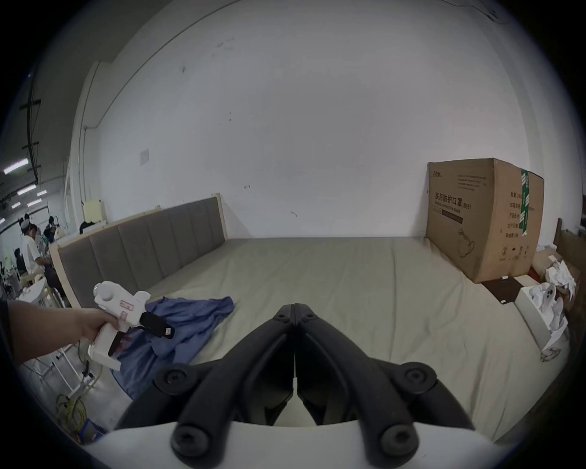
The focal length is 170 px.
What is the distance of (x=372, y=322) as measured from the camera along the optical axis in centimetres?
41.4

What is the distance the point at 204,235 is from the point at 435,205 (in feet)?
5.002

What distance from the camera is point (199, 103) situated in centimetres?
107.5

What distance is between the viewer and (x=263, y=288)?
25.33 inches

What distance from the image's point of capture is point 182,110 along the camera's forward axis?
44.45 inches

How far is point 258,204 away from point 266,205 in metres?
0.068

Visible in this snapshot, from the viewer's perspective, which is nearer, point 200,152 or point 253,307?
point 253,307

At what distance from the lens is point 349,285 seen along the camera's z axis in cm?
60.5

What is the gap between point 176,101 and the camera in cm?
111.1

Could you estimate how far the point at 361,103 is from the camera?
834 millimetres

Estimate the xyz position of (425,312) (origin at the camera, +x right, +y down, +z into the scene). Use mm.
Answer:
(406, 236, 393)

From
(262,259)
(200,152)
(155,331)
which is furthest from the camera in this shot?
(200,152)

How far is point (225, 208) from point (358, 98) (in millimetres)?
1253

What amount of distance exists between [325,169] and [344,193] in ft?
0.638

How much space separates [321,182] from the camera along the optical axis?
1072 mm

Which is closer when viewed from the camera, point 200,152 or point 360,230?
point 360,230

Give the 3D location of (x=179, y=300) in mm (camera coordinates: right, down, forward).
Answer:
(-453, 262, 563)

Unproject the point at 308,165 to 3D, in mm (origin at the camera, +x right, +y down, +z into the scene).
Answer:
(98, -450, 1058)

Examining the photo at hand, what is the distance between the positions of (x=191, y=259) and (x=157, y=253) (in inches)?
9.97

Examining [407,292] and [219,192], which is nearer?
[407,292]

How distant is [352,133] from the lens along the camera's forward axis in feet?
3.020

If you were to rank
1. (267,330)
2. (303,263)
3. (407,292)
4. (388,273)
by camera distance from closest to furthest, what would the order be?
(267,330) → (407,292) → (388,273) → (303,263)

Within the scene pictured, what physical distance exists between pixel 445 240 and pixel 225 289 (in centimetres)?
113.2
